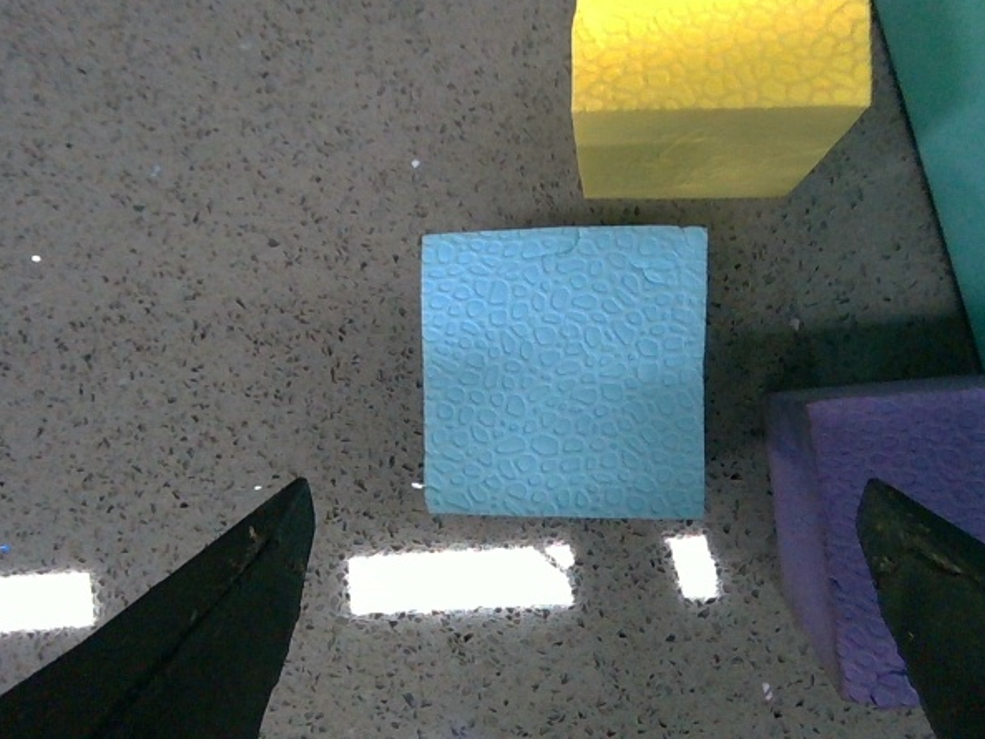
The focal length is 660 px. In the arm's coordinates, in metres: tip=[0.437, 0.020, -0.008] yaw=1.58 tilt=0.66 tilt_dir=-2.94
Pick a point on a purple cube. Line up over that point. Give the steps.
Purple cube: pixel (980, 470)
Going straight down, the gripper lands at: (581, 481)
Gap right in the picture ≈ 0.075 m
Gap up in the picture ≈ 0.003 m
Picture right, in the arm's axes = (cos(yaw), sin(yaw)) = (cos(1.58), sin(1.58)) = (-0.009, 1.000)
Picture up, in the arm's axes = (-sin(yaw), cos(yaw)) = (-1.000, -0.009)
Move = gap right · picture right + gap up · picture up = 0.075 · (-0.009, 1.000) + 0.003 · (-1.000, -0.009) = (-0.004, 0.075) m
Target = tip + move = (0.437, 0.020) + (-0.004, 0.075) = (0.433, 0.095) m
Length of the move = √((-0.004)² + 0.075²) = 0.075 m
Lined up before moving (within 0.02 m)? 0.075 ≥ 0.02, so no
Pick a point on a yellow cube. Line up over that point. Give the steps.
Yellow cube: pixel (718, 67)
Going straight down, the gripper lands at: (581, 481)
Gap right in the picture ≈ 0.028 m
Gap up in the picture ≈ 0.083 m
Picture right, in the arm's axes = (cos(yaw), sin(yaw)) = (cos(1.58), sin(1.58)) = (-0.009, 1.000)
Picture up, in the arm's axes = (-sin(yaw), cos(yaw)) = (-1.000, -0.009)
Move = gap right · picture right + gap up · picture up = 0.028 · (-0.009, 1.000) + 0.083 · (-1.000, -0.009) = (-0.083, 0.027) m
Target = tip + move = (0.437, 0.020) + (-0.083, 0.027) = (0.354, 0.047) m
Length of the move = √((-0.083)² + 0.027²) = 0.087 m
Lined up before moving (within 0.02 m)? 0.087 ≥ 0.02, so no
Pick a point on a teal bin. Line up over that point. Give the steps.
Teal bin: pixel (967, 127)
Going straight down, the gripper lands at: (581, 481)
Gap right in the picture ≈ 0.091 m
Gap up in the picture ≈ 0.084 m
Picture right, in the arm's axes = (cos(yaw), sin(yaw)) = (cos(1.58), sin(1.58)) = (-0.009, 1.000)
Picture up, in the arm's axes = (-sin(yaw), cos(yaw)) = (-1.000, -0.009)
Move = gap right · picture right + gap up · picture up = 0.091 · (-0.009, 1.000) + 0.084 · (-1.000, -0.009) = (-0.085, 0.090) m
Target = tip + move = (0.437, 0.020) + (-0.085, 0.090) = (0.352, 0.110) m
Length of the move = √((-0.085)² + 0.090²) = 0.124 m
Lined up before moving (within 0.02 m)? 0.124 ≥ 0.02, so no
